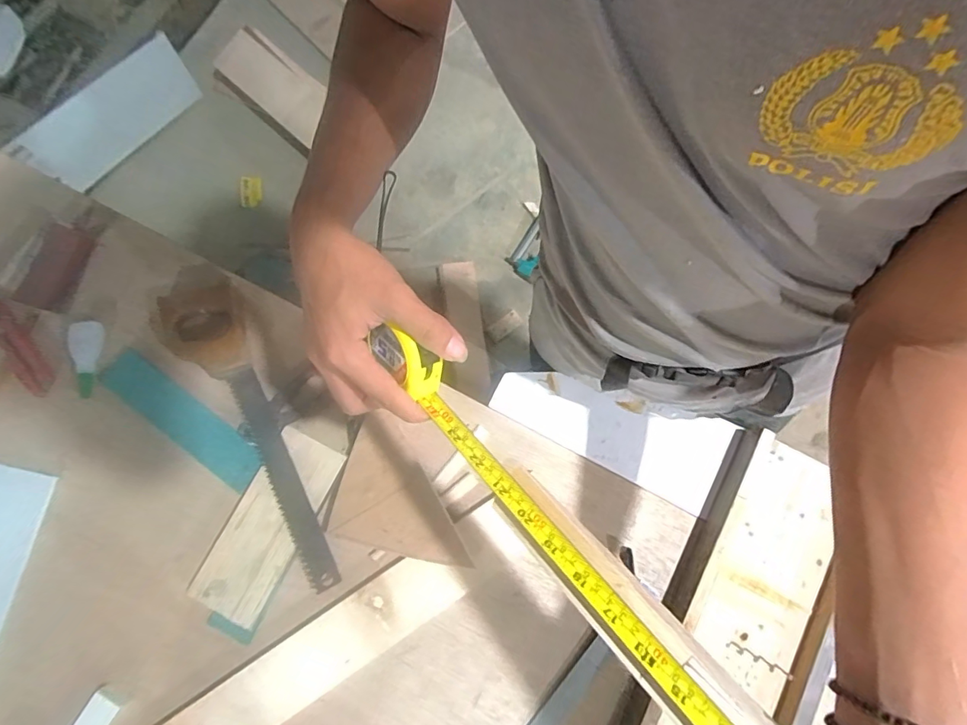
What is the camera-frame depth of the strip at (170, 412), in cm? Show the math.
Edges: (110, 362), (254, 476)
Real size across the view ≈ 21.6 cm
Size in the image = √((254 − 110)² + (476 − 362)²) = 184 px
Focal length ≈ 470 px
Distance from the camera = focal length × real size / size in the image = 470 × 21.6 / 184 = 55.2 cm
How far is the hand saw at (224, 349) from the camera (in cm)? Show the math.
Edges: (160, 295), (339, 583)
Real size across the view ≈ 38.9 cm
Size in the image = √((339 − 160)² + (583 − 295)²) = 339 px
Distance from the camera = focal length × real size / size in the image = 470 × 38.9 / 339 = 53.9 cm
